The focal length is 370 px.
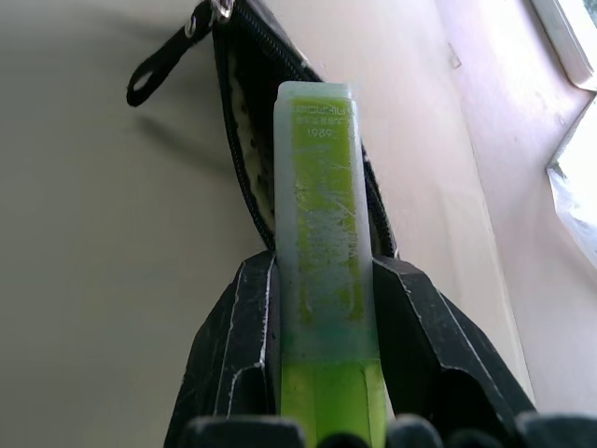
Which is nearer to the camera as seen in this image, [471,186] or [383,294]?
[383,294]

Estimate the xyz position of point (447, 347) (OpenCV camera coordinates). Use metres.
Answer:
(0.026, 0.021, 0.061)

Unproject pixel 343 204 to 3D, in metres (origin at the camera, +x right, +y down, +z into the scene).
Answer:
(0.013, -0.005, 0.094)

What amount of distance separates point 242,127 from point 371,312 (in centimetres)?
8.8

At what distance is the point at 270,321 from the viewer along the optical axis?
0.068 metres

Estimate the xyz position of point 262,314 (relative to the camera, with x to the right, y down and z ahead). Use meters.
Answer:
(-0.006, 0.016, 0.067)

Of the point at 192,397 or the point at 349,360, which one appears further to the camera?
the point at 349,360

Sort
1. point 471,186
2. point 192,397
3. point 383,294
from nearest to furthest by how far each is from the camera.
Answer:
1. point 192,397
2. point 383,294
3. point 471,186

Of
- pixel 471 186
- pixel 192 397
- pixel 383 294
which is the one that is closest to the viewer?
pixel 192 397

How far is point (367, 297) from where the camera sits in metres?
0.087

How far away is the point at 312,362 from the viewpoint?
3.26 inches

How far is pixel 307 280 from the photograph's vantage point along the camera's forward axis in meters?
0.087

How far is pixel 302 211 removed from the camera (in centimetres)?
9.3

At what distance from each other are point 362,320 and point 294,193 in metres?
0.035

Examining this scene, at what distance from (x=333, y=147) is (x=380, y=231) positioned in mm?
34

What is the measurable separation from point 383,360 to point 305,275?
0.026 metres

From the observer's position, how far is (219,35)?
5.30 inches

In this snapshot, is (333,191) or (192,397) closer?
(192,397)

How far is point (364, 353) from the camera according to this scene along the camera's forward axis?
3.29 inches

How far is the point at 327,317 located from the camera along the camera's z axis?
0.278 ft

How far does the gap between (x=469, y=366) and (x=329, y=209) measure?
0.048 metres

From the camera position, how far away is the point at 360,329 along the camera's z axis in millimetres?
85

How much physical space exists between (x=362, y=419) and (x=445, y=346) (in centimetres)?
3.4
